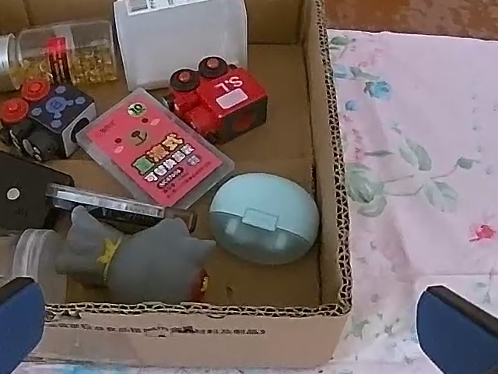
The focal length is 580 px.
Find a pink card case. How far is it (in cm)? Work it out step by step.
Location: (159, 159)
Edge pixels: (125, 187), (181, 120)
Size in pixels = √((181 - 125)² + (187 - 120)²) = 87 px
True size ≈ 5.1 cm
Depth = focal length × true size / size in pixels = 580 × 5.1 / 87 = 34.0 cm
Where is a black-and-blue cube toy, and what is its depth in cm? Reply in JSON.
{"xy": [50, 121], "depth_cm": 34.2}
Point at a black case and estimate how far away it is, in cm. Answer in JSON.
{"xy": [7, 199], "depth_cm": 32.5}
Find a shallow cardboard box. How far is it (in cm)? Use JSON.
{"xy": [327, 118], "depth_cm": 30.9}
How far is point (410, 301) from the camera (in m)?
0.314
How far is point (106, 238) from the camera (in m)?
0.279
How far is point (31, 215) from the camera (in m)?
0.319
